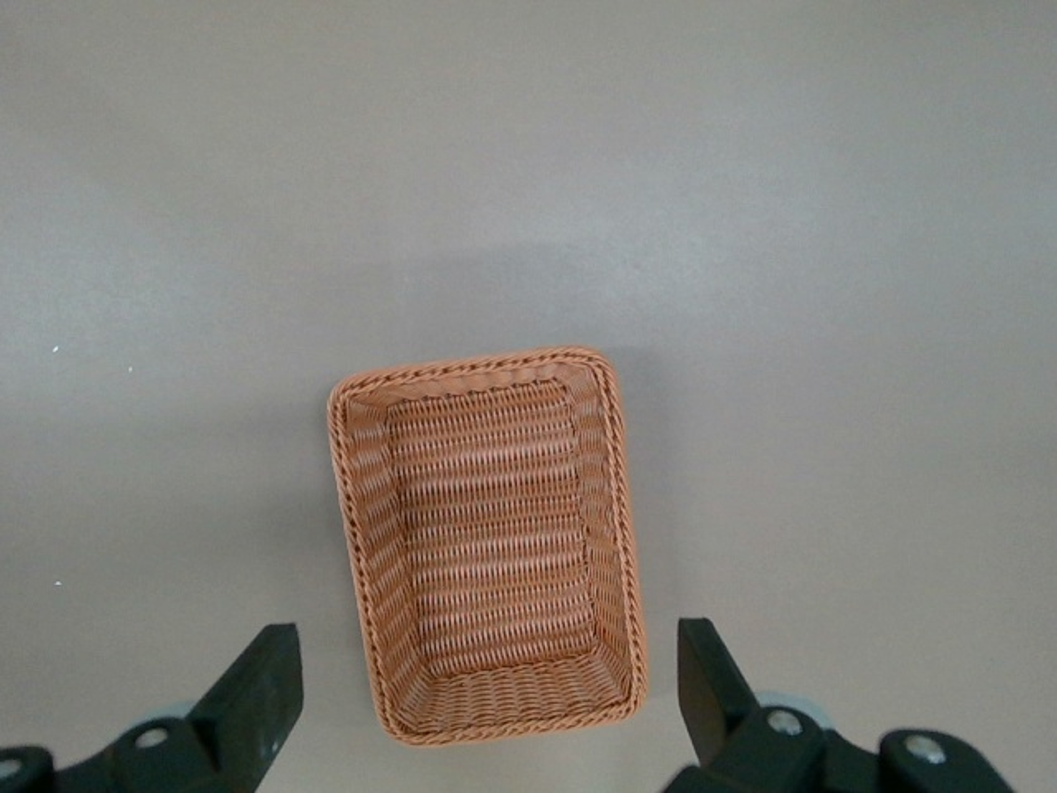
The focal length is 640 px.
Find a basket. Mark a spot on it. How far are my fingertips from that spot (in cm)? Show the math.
Where the fingertips would meet: pixel (490, 631), depth ≈ 16.4 cm
Basket: pixel (479, 466), depth ≈ 59.0 cm
Ahead = object depth - fingertip depth = 59.0 - 16.4 = 42.6 cm
Right of the fingertips ≈ -3.8 cm
Down from the fingertips ≈ 0.3 cm
Straight-line distance = √(ahead² + right² + down²) = √(42.6² + (-3.8)² + 0.3²) = 42.8 cm
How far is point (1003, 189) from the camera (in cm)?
56.7
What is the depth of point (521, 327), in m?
0.58
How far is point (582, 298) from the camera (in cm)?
58.0
